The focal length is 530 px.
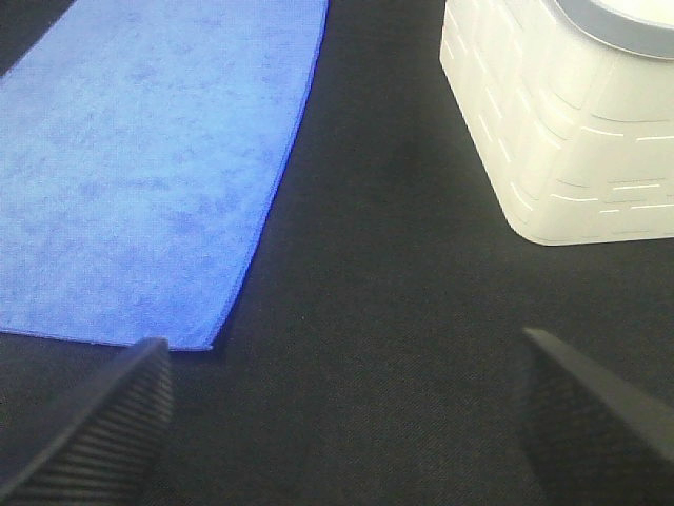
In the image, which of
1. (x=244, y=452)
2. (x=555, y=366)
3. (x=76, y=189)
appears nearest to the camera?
(x=555, y=366)

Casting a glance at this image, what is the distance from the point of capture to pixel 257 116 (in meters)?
0.488

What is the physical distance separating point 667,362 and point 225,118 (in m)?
0.394

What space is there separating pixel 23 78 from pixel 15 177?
138 mm

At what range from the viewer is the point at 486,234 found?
41.1 cm

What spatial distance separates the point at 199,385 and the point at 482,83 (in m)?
0.308

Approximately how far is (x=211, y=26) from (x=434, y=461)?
48.8 cm

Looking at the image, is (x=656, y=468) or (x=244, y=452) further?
(x=244, y=452)

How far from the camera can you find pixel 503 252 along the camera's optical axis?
401 mm

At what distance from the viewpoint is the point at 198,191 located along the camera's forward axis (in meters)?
0.429

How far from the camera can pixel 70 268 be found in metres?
0.381

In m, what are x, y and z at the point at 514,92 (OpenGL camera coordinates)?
(0.121, 0.097, -0.363)

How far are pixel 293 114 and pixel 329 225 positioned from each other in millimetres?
134

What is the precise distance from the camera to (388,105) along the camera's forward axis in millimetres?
507

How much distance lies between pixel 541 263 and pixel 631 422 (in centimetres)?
33.3

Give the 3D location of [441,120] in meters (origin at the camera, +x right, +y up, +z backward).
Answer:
(0.098, 0.107, -0.495)

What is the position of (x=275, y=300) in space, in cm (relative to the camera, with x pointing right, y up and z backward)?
(-4.4, -4.7, -37.1)

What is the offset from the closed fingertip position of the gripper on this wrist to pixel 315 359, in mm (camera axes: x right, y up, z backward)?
(-15, -51, -224)

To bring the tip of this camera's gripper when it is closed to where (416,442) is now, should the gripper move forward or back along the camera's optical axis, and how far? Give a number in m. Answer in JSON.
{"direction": "forward", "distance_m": 0.193}

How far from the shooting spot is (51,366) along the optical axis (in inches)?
13.38

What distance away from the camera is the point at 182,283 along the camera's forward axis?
0.374m

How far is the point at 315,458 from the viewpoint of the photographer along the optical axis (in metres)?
0.308

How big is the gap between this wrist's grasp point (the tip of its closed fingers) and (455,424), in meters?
0.228

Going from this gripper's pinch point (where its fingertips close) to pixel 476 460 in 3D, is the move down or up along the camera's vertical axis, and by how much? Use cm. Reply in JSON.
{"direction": "down", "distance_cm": 9.9}

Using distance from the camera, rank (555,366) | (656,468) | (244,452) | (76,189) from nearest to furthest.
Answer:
(656,468) → (555,366) → (244,452) → (76,189)

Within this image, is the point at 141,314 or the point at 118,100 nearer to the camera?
the point at 141,314
